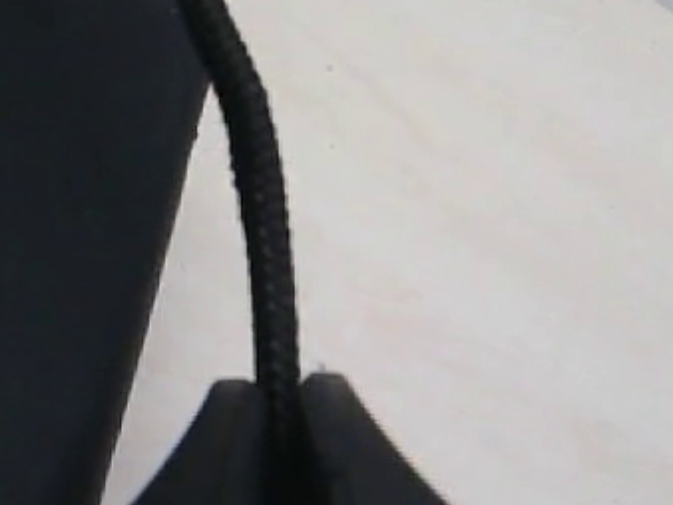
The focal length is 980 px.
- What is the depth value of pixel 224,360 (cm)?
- Close to 23.9 cm.
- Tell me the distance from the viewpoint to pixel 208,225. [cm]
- 25.9 cm from the camera.
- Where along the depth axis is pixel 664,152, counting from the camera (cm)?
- I'd estimate 38.6 cm.
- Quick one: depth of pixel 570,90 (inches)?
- The depth is 15.0 in.
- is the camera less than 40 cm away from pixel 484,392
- yep
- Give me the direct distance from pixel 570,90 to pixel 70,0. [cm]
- Looks like 24.1 cm.
